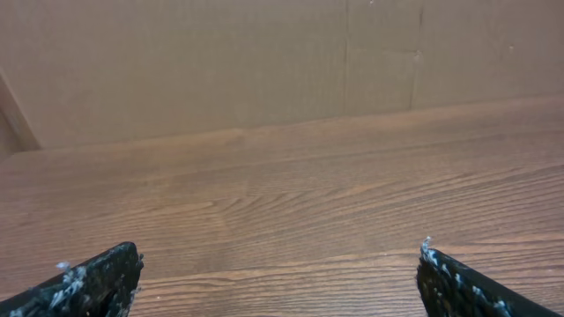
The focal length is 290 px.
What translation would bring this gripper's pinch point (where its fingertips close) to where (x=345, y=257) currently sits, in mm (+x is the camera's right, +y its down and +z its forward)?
(66, 70, 205)

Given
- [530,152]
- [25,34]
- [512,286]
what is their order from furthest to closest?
[25,34], [530,152], [512,286]

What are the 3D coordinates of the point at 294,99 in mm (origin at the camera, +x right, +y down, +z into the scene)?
(25, -126, 605)

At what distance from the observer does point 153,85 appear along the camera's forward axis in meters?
0.575

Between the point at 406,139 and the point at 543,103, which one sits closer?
the point at 406,139

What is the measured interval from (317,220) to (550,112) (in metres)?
0.541

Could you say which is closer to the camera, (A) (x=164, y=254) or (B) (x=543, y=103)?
(A) (x=164, y=254)

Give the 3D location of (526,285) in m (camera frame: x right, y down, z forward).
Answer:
(0.218, 0.114, 0.254)

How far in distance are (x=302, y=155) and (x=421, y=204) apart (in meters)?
0.206

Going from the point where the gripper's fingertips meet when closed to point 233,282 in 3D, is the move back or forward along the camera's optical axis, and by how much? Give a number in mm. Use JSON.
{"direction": "forward", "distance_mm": 190}

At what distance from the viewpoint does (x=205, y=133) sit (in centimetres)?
61.7

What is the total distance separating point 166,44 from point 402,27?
0.454 metres

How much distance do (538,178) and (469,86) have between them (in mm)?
304

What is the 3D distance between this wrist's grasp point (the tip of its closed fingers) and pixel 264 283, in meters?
0.208

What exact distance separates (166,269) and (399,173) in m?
0.334

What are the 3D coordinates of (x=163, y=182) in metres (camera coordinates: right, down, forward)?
(-0.192, 0.038, 0.459)

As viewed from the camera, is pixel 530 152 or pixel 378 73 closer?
pixel 530 152

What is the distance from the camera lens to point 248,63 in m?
0.564

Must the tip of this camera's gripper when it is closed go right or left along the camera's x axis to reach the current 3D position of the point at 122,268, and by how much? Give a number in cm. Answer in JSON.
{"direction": "left", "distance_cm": 4.7}

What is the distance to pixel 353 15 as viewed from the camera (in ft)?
1.752

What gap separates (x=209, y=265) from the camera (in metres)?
0.307

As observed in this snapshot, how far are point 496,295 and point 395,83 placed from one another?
0.601 m

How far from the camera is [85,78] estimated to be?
56.0cm

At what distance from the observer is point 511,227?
12.28 inches

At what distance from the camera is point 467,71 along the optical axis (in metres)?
0.599

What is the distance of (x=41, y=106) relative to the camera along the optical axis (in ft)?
1.908

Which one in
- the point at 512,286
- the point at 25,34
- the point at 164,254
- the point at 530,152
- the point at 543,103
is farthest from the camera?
the point at 543,103
